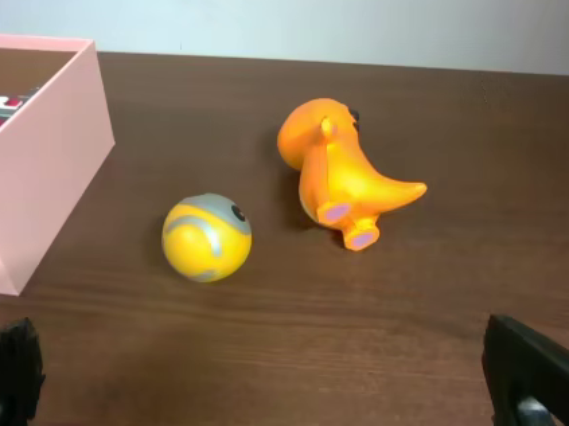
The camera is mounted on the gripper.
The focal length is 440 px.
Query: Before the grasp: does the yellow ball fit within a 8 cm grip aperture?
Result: Yes.
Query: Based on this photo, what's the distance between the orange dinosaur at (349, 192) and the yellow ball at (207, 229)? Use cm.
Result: 10 cm.
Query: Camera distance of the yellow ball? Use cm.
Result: 26 cm.
